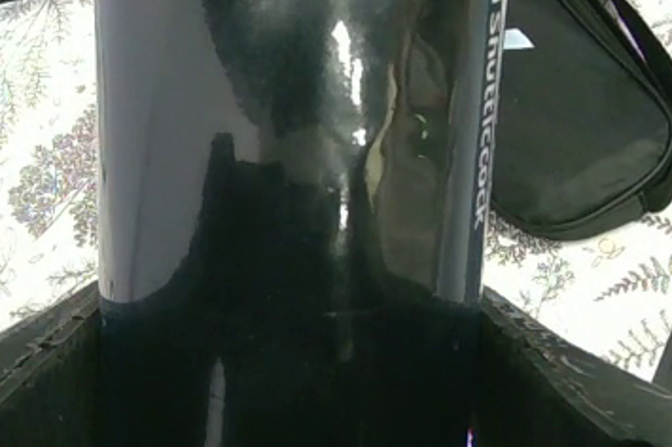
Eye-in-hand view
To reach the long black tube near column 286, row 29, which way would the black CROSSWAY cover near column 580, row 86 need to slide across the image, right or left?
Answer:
left
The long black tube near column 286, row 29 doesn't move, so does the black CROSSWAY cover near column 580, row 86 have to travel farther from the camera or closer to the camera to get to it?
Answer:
closer
